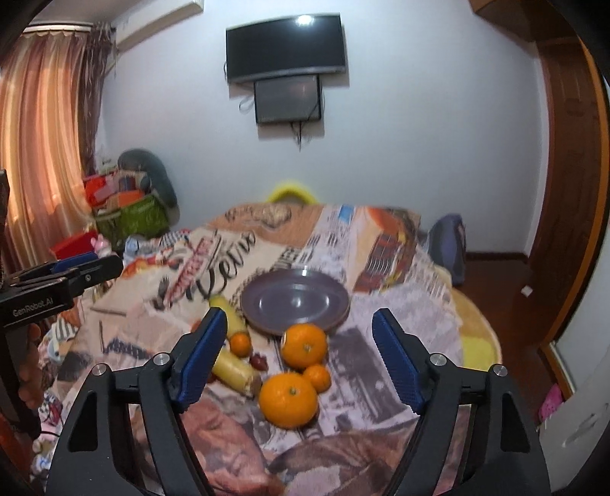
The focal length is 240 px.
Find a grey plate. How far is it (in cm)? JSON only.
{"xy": [278, 300], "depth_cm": 42.9}
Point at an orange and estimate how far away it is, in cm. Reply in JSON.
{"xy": [286, 398], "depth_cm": 21.3}
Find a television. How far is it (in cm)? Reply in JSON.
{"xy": [291, 99], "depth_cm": 115.7}
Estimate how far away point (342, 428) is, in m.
0.213
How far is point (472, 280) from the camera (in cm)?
132.4
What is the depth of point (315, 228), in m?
0.702
